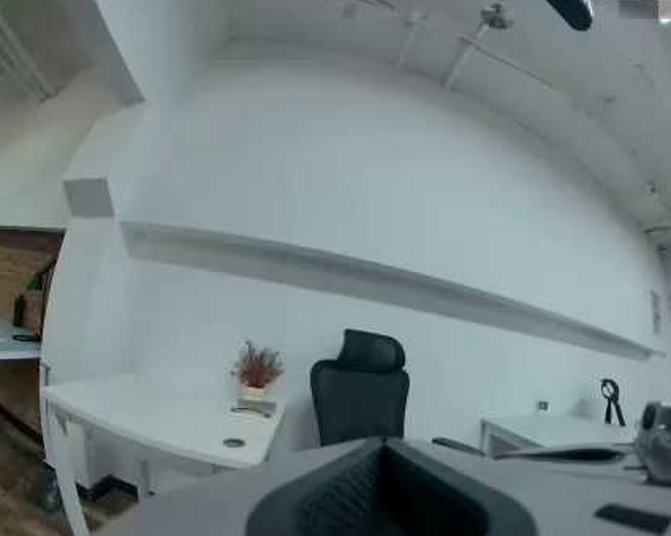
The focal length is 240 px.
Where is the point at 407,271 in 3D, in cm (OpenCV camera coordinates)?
(34.0, 0.8, 111.1)

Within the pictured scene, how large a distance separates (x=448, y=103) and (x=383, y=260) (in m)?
1.364

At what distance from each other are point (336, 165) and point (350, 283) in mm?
609

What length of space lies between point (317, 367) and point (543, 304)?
1.370m

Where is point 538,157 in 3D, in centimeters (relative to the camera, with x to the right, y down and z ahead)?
(156.3, -100.8, 149.3)

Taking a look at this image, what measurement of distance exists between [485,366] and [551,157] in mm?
1911

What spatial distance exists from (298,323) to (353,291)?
12.38 inches

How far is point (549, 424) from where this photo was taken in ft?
2.787

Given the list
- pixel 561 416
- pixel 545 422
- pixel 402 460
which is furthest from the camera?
pixel 561 416

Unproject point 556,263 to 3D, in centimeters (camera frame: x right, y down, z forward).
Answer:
(145.5, -11.1, 120.5)

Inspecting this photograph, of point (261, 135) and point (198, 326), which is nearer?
point (198, 326)

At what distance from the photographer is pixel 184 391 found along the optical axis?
2.977ft

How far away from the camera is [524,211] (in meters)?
1.291

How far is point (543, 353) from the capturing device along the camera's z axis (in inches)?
45.91

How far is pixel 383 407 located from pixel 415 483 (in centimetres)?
103.4

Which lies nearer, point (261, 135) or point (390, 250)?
point (390, 250)

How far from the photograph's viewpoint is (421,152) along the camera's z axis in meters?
1.317

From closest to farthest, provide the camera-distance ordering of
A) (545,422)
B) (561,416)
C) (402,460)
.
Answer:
1. (402,460)
2. (545,422)
3. (561,416)

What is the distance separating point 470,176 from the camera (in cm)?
131.0

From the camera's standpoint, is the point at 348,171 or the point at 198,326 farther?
the point at 348,171

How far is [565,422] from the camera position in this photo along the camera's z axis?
86.0 centimetres

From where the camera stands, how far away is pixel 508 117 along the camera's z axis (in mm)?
1579

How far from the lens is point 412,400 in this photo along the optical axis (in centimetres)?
104.9
